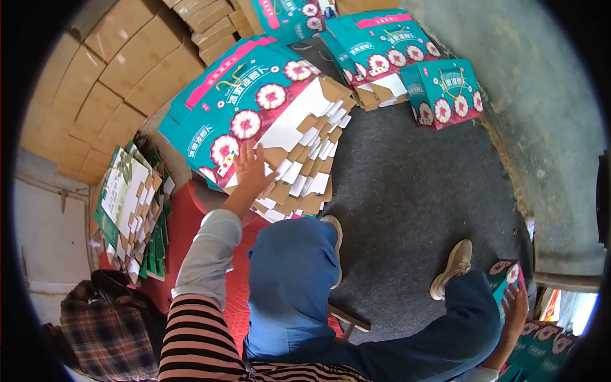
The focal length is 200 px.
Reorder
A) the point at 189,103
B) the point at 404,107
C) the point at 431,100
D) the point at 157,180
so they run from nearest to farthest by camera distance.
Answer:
1. the point at 189,103
2. the point at 431,100
3. the point at 157,180
4. the point at 404,107

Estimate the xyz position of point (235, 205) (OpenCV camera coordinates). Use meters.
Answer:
(-0.160, 0.012, 0.380)

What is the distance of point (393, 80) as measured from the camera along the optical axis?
62.4cm

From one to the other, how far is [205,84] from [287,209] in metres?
0.497

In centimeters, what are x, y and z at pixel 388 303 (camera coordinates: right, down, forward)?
(26.9, 37.4, 59.7)

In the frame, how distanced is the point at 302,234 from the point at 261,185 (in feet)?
0.807

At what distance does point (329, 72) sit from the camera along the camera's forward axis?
0.806 m

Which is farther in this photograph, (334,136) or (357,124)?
(357,124)

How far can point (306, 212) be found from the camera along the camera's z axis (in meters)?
0.632

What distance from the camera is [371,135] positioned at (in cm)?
72.4

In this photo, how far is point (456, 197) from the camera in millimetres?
627

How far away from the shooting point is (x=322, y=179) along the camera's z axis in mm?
631

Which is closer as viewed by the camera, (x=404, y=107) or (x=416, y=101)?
(x=416, y=101)

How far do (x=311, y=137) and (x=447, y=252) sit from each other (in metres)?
0.644

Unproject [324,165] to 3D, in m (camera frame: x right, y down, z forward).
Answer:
(0.035, -0.112, 0.636)

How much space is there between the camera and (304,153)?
0.578 meters

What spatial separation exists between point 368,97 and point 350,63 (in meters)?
0.177

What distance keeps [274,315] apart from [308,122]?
1.622 ft

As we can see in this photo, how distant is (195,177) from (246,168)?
0.529 m

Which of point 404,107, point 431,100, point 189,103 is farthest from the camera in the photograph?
point 404,107

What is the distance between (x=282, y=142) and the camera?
521mm

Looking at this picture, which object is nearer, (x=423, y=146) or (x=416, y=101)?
(x=416, y=101)

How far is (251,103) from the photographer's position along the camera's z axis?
20.24 inches
